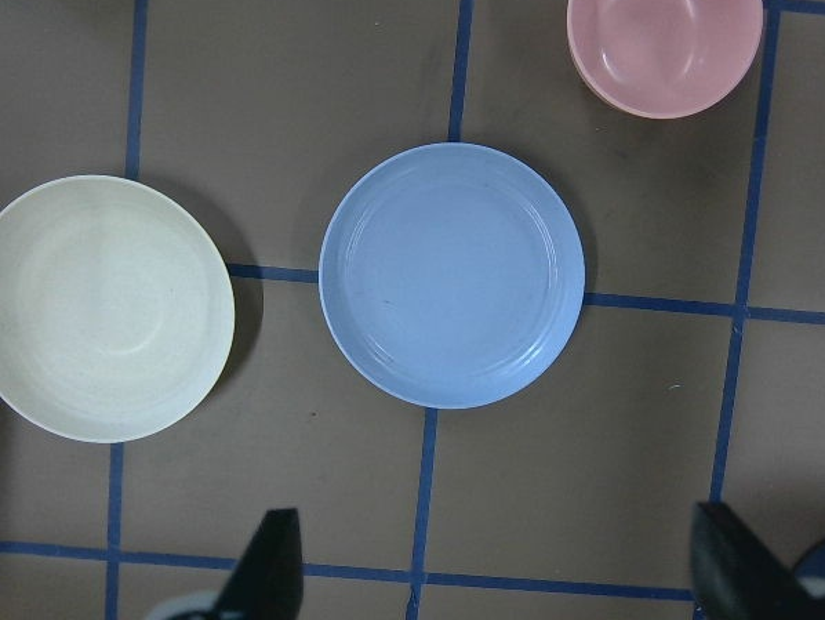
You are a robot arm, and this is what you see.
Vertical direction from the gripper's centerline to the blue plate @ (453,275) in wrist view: up
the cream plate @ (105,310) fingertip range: 43.7 centimetres
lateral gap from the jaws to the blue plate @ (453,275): 0.6 centimetres to the left
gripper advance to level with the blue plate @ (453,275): 34.9 centimetres
